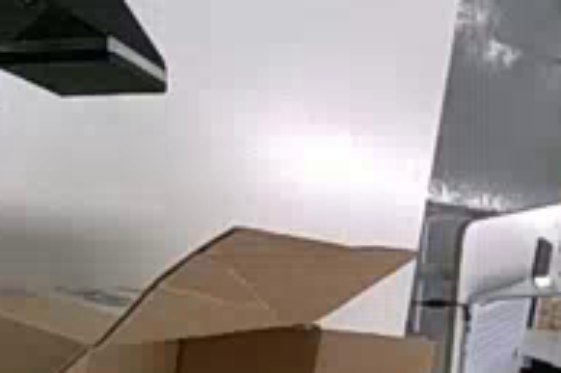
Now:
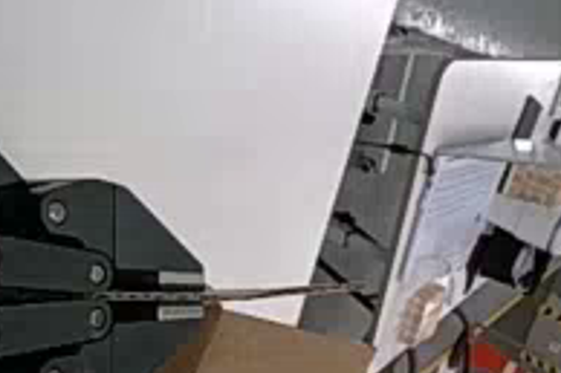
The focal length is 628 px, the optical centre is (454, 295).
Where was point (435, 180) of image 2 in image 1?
[472, 325]
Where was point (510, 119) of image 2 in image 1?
[527, 261]
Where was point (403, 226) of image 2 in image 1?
[451, 372]
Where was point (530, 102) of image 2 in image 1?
[542, 243]
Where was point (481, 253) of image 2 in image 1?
out of view
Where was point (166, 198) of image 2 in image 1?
hidden
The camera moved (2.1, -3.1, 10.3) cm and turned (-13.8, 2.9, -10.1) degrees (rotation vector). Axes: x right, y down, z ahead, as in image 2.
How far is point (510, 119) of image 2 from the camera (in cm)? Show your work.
In image 1: (527, 261)
Lens distortion: small
With the camera's turn undone = (527, 261) rotated by (13.8, -2.9, 10.1) degrees = (516, 117)
Shift in x = 516 − 510 = 6 px, too small to triangulate
Depth ≈ 127.6 cm
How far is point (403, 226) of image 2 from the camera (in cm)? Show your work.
In image 1: (451, 372)
Lens distortion: small
With the camera's turn undone = (451, 372) rotated by (13.8, -2.9, 10.1) degrees = (419, 216)
Shift in x = 419 − 403 = 16 px
Pixels from centre = 419 − 454 = -35 px
Depth = (focal length × move right − pixels from centre × move ahead) ÷ shift = (628 × 2.1 − (-35) × 10.3) ÷ 16 = (1318.8 − (-360.5)) ÷ 16 = 1679.3 ÷ 16 = 105.0 cm
